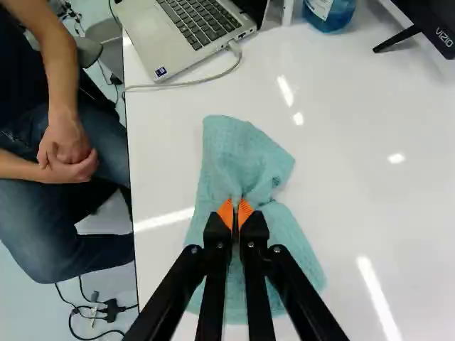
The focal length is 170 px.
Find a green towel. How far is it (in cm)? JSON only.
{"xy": [245, 165], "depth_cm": 19.5}
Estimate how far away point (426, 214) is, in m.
0.195
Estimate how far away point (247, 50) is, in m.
0.315
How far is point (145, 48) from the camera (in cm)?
33.3
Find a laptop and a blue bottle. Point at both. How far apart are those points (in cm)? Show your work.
Laptop: pixel (174, 33), depth ~ 33.6 cm
Blue bottle: pixel (329, 15), depth ~ 28.0 cm
Difference in the image plane ~ 28.2 cm
Depth difference = 33.6 - 28.0 = 5.6 cm
Straight-line distance = sqrt(difference in the image plane**2 + depth difference**2) = sqrt(28.2**2 + 5.6**2) = 28.8 cm
